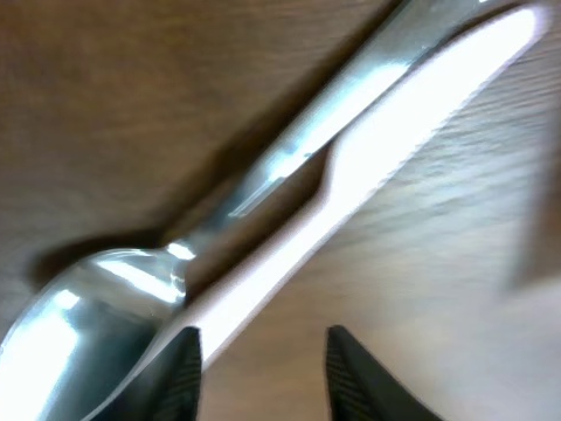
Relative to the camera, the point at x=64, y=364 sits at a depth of 104 mm.
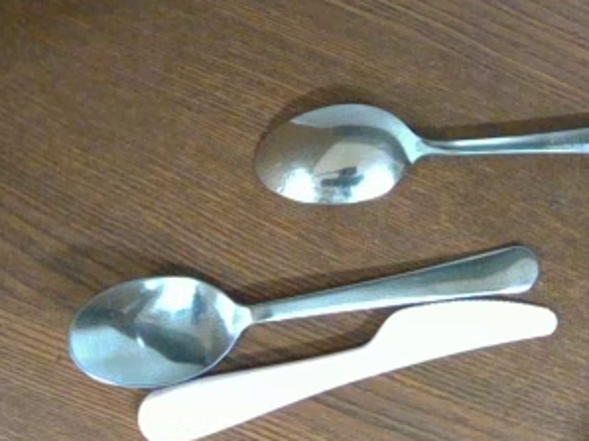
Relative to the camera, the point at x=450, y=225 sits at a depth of 272 mm.
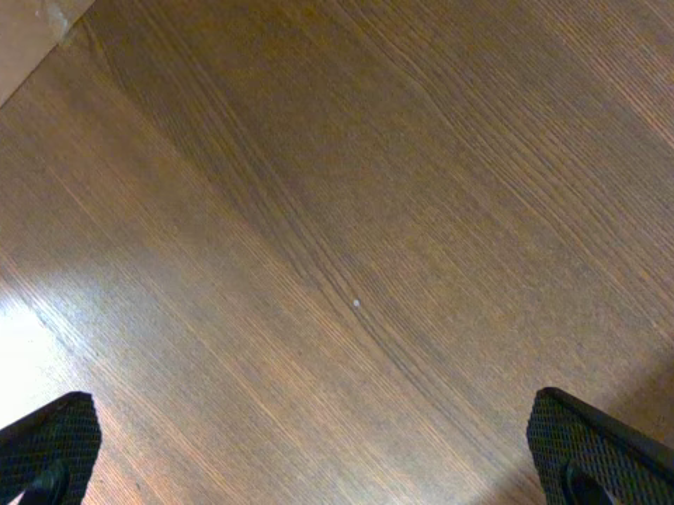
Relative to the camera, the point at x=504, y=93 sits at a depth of 363 mm.
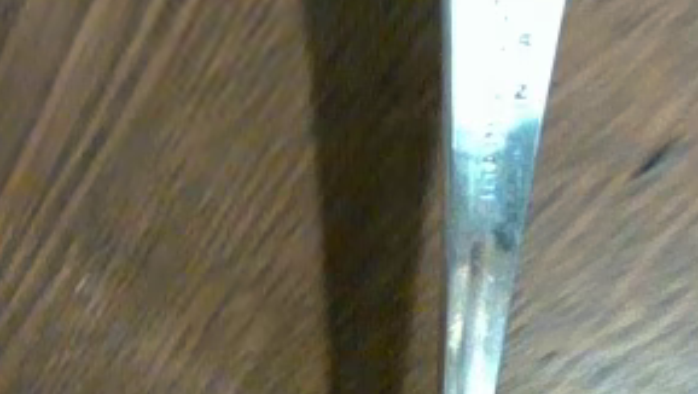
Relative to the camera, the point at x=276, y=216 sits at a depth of 89 mm.
